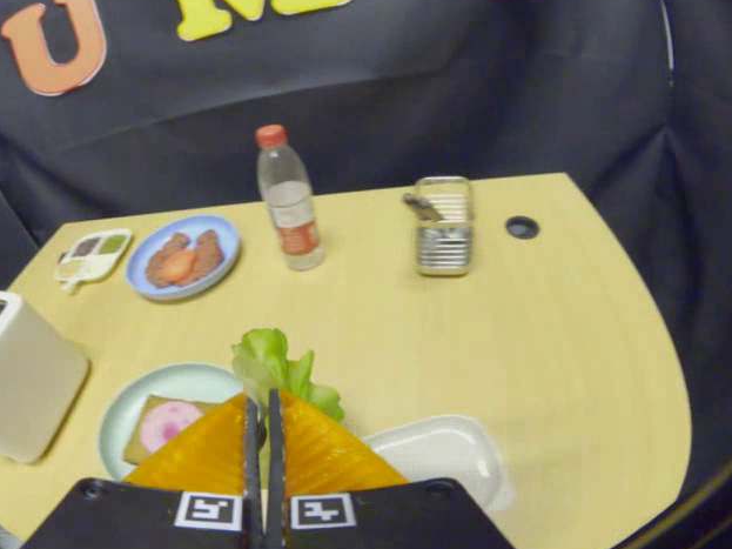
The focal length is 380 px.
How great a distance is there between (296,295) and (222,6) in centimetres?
63.0

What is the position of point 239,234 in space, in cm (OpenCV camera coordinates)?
(-20.3, -7.2, 58.2)

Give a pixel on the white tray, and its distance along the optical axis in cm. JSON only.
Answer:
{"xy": [450, 454], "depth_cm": 30.7}

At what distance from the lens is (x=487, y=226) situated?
56.9 cm

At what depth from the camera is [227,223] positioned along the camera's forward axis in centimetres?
60.8

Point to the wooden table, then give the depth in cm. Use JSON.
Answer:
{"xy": [544, 348], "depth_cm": 39.5}

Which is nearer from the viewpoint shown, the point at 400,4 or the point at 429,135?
the point at 400,4

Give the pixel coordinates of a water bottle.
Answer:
[290, 201]

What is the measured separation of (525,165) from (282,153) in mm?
607

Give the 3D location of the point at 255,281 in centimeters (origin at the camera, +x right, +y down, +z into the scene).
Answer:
(-16.0, 1.4, 54.0)

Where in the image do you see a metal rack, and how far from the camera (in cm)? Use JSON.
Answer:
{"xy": [444, 226], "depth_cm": 48.9}

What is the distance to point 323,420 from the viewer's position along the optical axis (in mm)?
123

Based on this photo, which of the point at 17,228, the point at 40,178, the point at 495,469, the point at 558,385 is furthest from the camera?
the point at 17,228

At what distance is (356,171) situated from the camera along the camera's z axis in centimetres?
78.2

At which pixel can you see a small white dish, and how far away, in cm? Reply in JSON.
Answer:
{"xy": [93, 255], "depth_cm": 60.2}

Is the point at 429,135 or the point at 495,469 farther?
the point at 429,135

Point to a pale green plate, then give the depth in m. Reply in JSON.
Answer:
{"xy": [131, 401], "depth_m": 0.363}

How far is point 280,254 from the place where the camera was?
58.3 centimetres

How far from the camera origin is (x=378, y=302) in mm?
487

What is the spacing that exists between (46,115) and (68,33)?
253 millimetres

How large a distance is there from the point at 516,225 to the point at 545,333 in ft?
0.725

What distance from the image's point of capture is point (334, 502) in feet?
0.240

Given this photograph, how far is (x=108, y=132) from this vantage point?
656 millimetres
